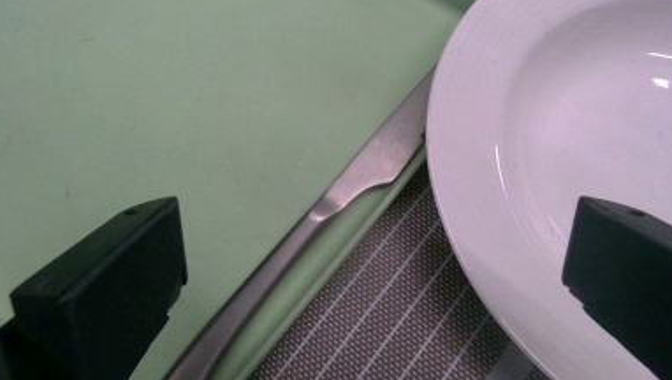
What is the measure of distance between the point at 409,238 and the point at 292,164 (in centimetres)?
6.4

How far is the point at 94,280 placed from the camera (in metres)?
0.060

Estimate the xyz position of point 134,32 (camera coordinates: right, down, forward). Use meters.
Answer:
(-0.112, -0.088, 0.211)

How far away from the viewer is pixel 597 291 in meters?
0.082

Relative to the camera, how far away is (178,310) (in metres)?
0.162

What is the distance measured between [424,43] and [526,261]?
0.123m

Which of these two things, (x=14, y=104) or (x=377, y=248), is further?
(x=14, y=104)

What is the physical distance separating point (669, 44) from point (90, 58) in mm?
289

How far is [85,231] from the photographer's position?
0.176 m

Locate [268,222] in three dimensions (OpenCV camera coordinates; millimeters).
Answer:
(-31, 15, 173)

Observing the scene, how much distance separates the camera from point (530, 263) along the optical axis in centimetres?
13.6

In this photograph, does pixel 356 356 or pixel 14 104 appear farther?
pixel 14 104

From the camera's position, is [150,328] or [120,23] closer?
[150,328]

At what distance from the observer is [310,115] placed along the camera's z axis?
0.621 ft

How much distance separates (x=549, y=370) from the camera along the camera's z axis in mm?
120

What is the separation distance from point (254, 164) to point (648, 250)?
5.91 inches

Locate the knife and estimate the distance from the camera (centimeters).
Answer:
(335, 201), 17.2 centimeters

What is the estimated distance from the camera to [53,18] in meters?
0.217
